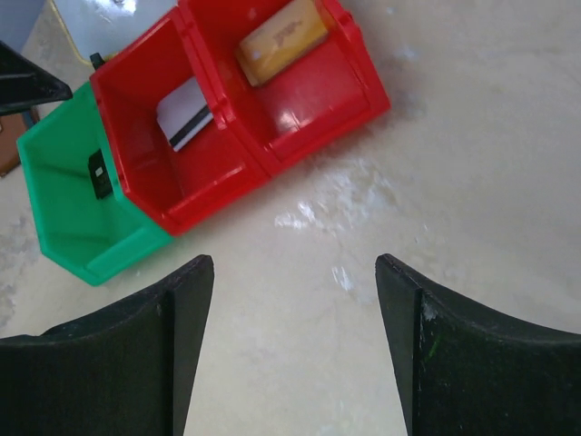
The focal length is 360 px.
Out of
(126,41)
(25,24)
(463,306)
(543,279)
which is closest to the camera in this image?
(463,306)

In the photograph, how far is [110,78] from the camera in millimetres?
360

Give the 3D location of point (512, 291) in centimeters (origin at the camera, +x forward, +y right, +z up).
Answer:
(26.9, 16.4, -5.2)

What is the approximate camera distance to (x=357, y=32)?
260mm

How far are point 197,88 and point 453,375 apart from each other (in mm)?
394

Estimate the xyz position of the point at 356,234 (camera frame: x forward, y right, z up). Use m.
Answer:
(0.319, 0.053, -0.011)

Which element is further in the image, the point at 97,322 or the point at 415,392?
the point at 415,392

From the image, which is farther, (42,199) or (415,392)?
(42,199)

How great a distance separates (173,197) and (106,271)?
0.110 m

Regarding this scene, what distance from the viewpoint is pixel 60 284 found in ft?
1.502

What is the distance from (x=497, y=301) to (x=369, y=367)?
116 millimetres

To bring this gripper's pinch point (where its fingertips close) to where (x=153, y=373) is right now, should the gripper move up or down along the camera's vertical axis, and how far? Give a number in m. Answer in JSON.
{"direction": "down", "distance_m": 0.021}

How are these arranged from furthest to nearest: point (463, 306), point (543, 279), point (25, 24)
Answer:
point (25, 24), point (543, 279), point (463, 306)

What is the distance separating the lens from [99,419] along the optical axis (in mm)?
68

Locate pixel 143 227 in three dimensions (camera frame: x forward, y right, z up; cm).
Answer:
(35.3, -15.2, -0.5)

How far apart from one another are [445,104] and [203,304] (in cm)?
27.0

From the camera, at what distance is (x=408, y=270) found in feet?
0.392

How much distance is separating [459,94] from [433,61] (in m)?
0.040

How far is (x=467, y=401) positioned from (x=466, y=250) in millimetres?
237

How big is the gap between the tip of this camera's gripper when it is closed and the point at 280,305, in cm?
20.0

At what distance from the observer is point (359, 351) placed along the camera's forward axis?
306 mm

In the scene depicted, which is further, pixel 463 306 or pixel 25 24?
pixel 25 24

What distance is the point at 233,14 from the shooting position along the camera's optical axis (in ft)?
1.151

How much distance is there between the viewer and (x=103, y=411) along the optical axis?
0.224ft

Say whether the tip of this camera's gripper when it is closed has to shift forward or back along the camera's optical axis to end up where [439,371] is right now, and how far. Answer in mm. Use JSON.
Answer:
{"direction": "back", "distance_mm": 67}

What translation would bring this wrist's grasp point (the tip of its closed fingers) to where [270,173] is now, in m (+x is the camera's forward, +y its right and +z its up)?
(0.172, -0.023, 0.061)

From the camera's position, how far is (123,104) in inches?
14.74
